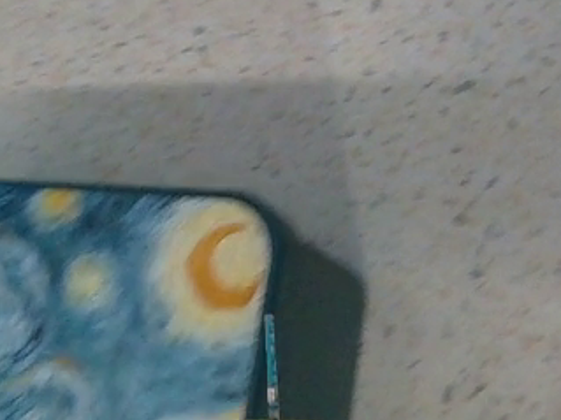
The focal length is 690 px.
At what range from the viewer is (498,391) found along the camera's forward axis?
0.645 feet

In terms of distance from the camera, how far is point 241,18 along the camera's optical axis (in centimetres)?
26.7

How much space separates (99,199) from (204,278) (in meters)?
0.037

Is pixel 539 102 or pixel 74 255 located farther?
pixel 539 102

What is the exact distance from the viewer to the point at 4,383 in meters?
0.171

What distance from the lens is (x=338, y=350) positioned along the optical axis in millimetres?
218

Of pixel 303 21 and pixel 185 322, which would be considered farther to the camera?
pixel 303 21

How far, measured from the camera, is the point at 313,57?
0.820ft

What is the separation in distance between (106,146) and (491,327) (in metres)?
0.164

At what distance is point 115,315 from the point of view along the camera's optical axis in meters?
0.163

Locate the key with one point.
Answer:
(271, 373)

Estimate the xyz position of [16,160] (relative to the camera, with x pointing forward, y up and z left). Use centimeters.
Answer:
(29.6, 2.1, 11.4)

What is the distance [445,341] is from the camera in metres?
0.206

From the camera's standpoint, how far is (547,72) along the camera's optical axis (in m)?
0.215

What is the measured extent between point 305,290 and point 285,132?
5.8 centimetres

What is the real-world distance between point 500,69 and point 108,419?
15.8 centimetres

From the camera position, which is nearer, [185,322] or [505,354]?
[185,322]

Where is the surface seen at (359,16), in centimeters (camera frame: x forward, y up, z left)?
(24.7, 6.9, -2.8)
